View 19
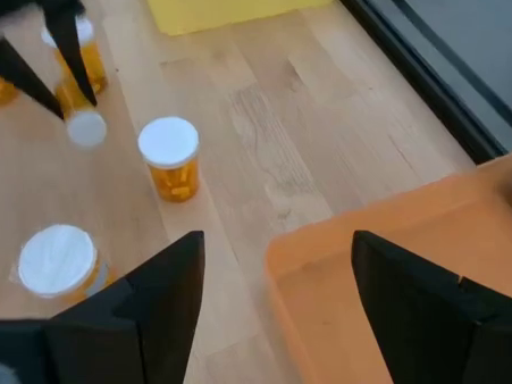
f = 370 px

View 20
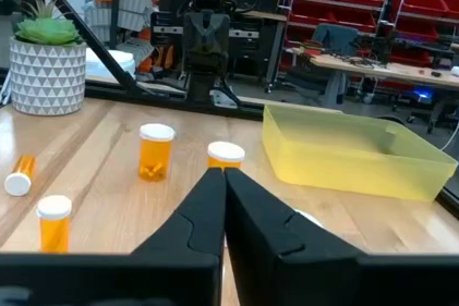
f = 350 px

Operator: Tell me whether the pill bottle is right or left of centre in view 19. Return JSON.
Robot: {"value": "left"}
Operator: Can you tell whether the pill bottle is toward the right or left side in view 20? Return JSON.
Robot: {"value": "left"}
